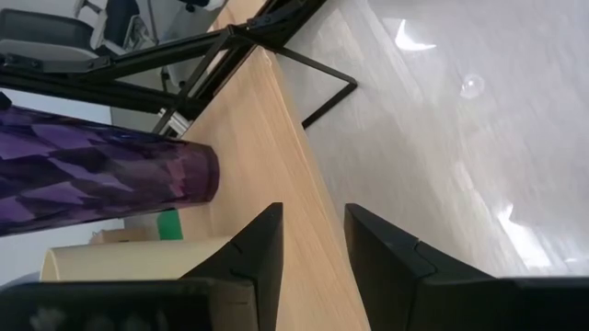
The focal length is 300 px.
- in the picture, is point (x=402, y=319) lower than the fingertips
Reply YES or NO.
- YES.
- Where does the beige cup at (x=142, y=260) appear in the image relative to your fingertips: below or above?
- Below.
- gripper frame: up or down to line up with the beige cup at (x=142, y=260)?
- Down.
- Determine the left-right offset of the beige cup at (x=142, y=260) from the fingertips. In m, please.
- Left by 0.108 m.
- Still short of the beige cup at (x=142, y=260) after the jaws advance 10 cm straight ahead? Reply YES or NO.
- NO.
